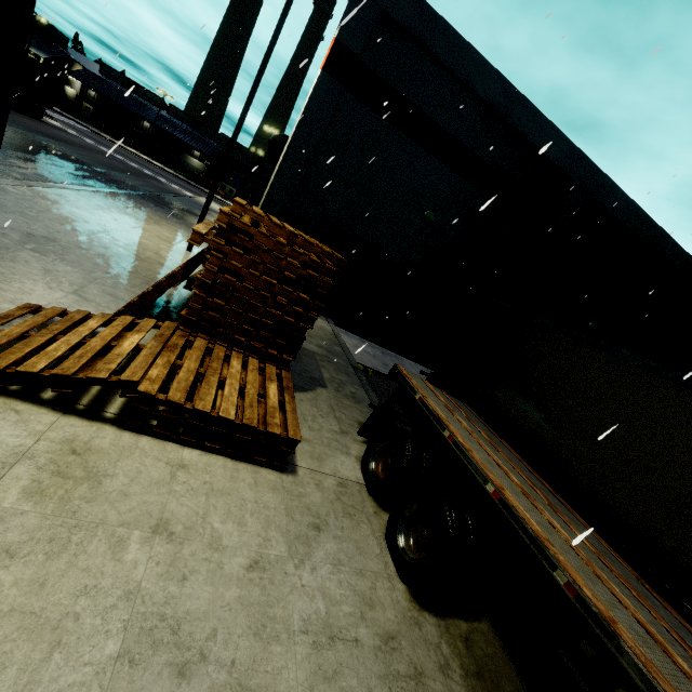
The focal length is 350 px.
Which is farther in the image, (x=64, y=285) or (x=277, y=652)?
(x=64, y=285)

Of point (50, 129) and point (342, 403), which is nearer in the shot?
point (342, 403)

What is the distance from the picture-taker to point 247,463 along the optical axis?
14.3 ft

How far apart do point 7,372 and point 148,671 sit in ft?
9.69

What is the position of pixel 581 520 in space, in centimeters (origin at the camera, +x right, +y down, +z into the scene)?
(317, 236, 467)

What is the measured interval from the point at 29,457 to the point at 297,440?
255 cm

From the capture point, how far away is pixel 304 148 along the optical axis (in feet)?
39.8

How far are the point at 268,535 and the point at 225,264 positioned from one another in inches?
150

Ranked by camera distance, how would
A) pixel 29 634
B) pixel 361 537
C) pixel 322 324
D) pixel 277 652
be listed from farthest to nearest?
pixel 322 324, pixel 361 537, pixel 277 652, pixel 29 634

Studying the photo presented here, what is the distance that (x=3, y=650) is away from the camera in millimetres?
1978

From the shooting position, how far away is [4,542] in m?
2.42

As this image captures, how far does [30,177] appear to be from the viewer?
1197 cm

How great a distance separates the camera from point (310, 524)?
13.0 ft

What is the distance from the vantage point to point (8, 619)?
2096 millimetres

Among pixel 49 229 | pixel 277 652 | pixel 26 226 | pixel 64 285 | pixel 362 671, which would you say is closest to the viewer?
pixel 277 652

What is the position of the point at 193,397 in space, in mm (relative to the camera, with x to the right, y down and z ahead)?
(-2099, 704, 4746)

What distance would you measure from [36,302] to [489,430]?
7.71 meters

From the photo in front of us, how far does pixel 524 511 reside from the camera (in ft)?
11.8

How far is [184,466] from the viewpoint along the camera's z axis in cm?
381

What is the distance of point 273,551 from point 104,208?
13665mm

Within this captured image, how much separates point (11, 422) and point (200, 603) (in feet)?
7.98

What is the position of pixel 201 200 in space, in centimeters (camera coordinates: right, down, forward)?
(-1472, -1483, 3528)
